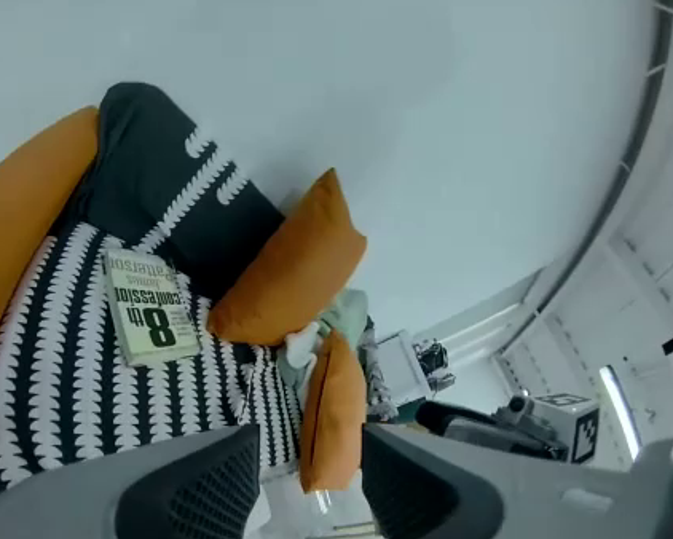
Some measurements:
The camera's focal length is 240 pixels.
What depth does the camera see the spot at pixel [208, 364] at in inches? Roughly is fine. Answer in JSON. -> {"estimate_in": 19}
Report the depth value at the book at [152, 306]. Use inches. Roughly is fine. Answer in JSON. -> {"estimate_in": 16}
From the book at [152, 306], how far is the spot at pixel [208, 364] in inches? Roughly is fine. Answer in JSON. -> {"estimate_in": 7}
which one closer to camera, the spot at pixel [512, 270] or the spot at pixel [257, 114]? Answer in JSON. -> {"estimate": "spot at pixel [257, 114]"}
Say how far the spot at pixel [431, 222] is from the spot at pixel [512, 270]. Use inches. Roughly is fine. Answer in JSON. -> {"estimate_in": 45}
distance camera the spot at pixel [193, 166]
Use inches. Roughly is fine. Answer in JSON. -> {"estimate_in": 19}
